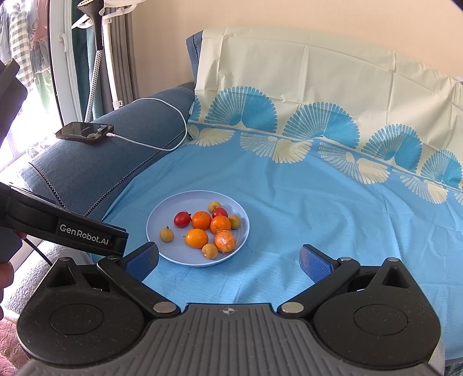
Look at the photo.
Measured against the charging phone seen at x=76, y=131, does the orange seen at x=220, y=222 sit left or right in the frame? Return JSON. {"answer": "right"}
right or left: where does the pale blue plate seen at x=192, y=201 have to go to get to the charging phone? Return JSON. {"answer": "left"}
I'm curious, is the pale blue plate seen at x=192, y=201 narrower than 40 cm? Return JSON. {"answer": true}
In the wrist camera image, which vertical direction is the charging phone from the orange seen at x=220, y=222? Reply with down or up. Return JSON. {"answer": "up"}
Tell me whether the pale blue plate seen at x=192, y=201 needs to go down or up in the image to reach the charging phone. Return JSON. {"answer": "up"}
